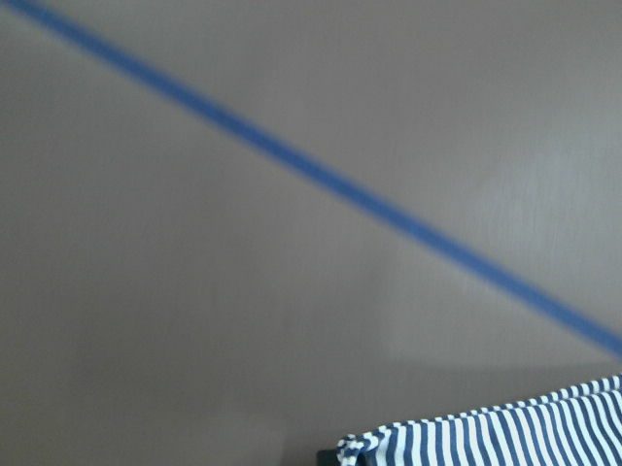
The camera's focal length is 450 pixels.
<question>Depth estimate for point (37,64), please.
1: 35.1 cm
2: 21.7 cm</question>
<answer>2</answer>
<question>Depth estimate for point (516,73), please.
1: 60.5 cm
2: 39.2 cm
3: 25.4 cm
4: 16.5 cm</question>
<answer>3</answer>
<question>Depth estimate for point (135,104), please.
1: 21.8 cm
2: 13.8 cm</question>
<answer>1</answer>
<question>Depth estimate for point (441,28), please.
1: 25.5 cm
2: 50.8 cm
3: 36.0 cm
4: 71.7 cm</question>
<answer>1</answer>
<question>Depth estimate for point (473,416), please.
1: 19.9 cm
2: 35.9 cm</question>
<answer>1</answer>
<question>Depth estimate for point (3,52), please.
1: 87.3 cm
2: 54.8 cm
3: 34.4 cm
4: 21.6 cm</question>
<answer>4</answer>
<question>Camera-to-point (220,429) range?
1: 18.5 cm
2: 8.9 cm</question>
<answer>1</answer>
